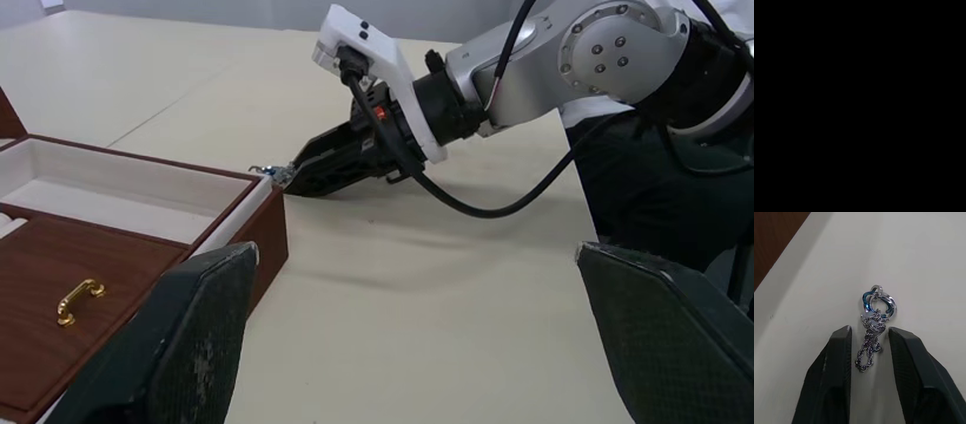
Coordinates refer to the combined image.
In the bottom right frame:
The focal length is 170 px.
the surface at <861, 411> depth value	8.2 cm
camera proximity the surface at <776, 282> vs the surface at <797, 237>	The surface at <776, 282>
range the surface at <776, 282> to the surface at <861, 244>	7.3 cm
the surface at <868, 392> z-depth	8.7 cm
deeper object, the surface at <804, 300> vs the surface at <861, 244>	The surface at <861, 244>
